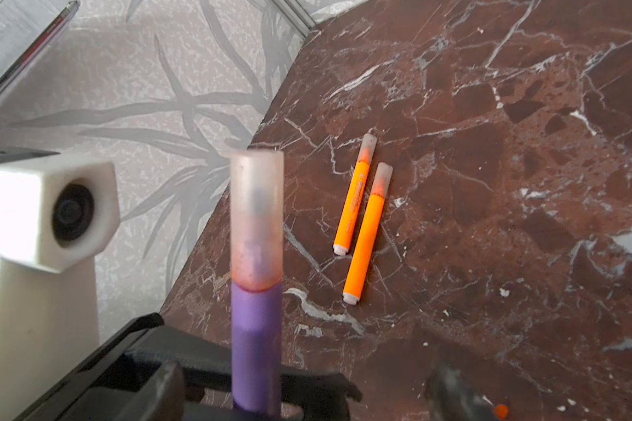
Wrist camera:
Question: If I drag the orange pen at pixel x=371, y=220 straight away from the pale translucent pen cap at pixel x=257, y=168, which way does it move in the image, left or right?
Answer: Right.

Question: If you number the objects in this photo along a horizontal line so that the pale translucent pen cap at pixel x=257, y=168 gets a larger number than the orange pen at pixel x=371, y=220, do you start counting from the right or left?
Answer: Right.

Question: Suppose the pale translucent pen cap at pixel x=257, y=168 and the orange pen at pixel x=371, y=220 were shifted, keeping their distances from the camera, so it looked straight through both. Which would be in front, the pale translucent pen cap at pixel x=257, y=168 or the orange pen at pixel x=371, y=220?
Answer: The pale translucent pen cap.

